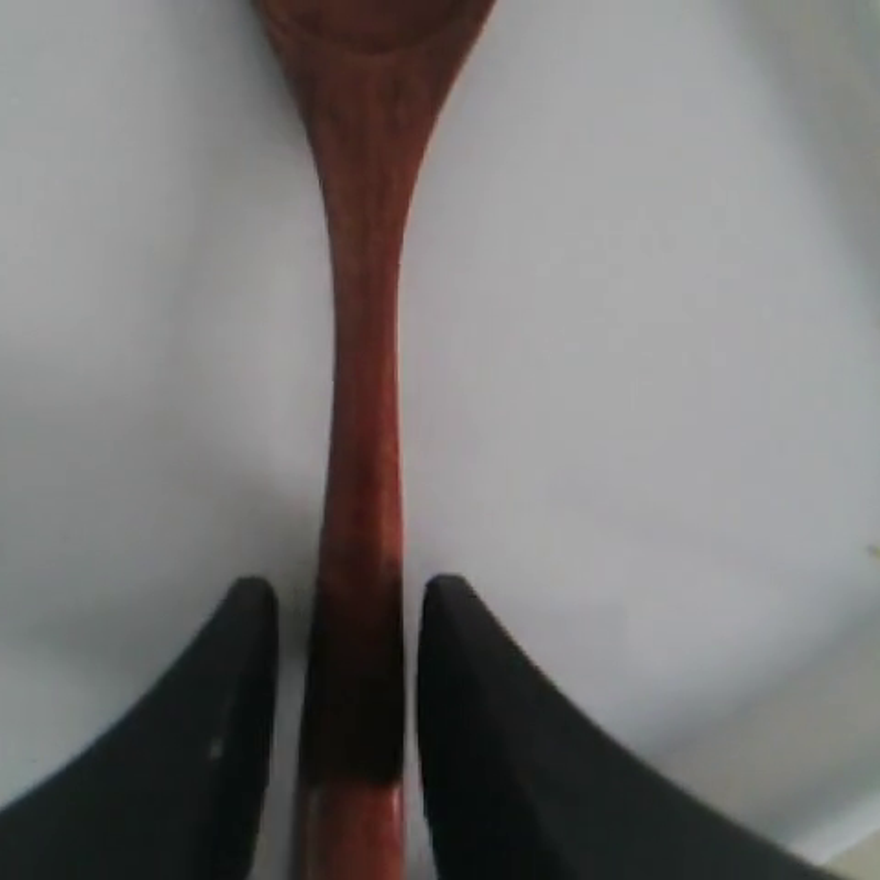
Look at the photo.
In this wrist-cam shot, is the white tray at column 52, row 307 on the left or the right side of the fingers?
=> Pretty sure it's left.
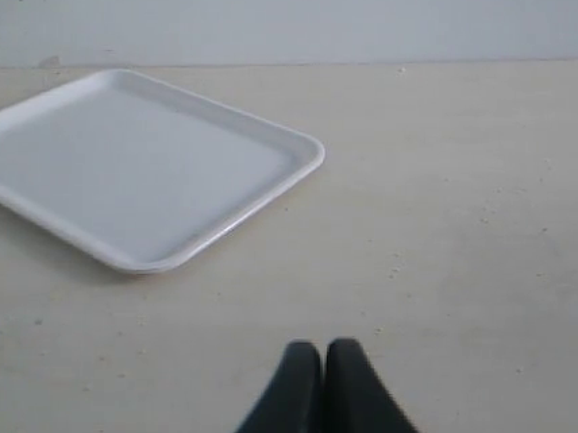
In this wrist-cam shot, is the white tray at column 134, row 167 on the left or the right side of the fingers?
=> Pretty sure it's left.
